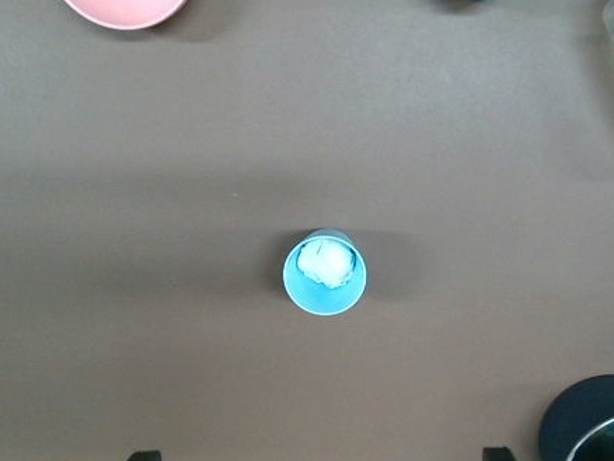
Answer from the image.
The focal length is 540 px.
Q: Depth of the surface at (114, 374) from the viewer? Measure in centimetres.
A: Roughly 63.3 centimeters.
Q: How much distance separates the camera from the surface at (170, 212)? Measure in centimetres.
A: Roughly 58.7 centimeters.
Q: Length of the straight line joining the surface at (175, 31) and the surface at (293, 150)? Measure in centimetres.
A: Roughly 15.9 centimeters.
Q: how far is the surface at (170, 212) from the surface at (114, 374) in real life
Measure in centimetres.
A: Roughly 20.5 centimeters.
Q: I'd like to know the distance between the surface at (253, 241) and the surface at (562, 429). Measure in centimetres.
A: Roughly 39.2 centimeters.
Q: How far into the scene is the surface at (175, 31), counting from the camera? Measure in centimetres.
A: Roughly 54.7 centimeters.
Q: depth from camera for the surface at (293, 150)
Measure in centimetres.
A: Roughly 56.1 centimeters.
